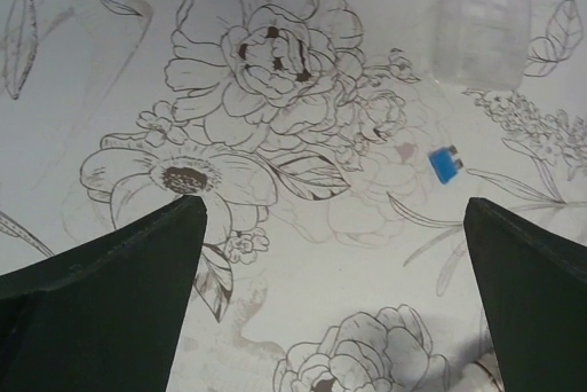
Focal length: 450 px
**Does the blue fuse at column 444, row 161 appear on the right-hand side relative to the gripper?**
yes

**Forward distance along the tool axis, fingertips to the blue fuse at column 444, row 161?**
3.7 inches

